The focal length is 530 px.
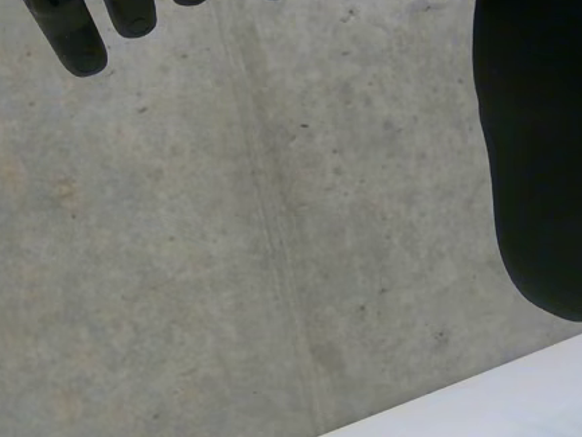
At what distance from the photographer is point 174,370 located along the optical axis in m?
0.690

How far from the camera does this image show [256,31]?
0.716 metres

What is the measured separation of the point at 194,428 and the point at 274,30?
54.5cm

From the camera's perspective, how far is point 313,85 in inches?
29.05

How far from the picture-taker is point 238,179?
711 mm

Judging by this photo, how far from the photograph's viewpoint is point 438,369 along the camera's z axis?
2.602ft

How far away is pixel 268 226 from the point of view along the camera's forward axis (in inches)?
28.42

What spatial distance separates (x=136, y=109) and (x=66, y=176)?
12.1 cm

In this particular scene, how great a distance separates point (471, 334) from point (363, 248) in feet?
0.731

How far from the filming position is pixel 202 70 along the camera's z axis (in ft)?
2.287

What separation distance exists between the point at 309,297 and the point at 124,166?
0.304 metres

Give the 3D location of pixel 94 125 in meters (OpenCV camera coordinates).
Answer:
(-0.247, -0.117, 0.661)

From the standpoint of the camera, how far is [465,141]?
31.64 inches

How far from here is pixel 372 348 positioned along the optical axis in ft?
2.507

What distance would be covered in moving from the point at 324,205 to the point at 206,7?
313mm

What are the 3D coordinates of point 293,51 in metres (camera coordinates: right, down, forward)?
(0.004, -0.233, 0.730)

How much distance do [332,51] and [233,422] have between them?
1.736 ft

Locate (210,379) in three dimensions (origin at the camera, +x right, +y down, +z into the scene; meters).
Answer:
(-0.106, 0.212, 0.703)
